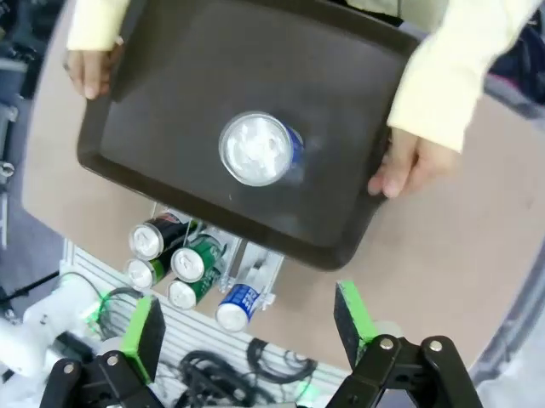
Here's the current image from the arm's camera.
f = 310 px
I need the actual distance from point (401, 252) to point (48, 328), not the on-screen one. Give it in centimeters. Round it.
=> Roughly 87 cm.
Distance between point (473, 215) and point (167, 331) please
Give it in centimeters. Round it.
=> Roughly 83 cm.
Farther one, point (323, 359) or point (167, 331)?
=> Point (167, 331).
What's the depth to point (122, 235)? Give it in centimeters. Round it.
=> Roughly 60 cm.
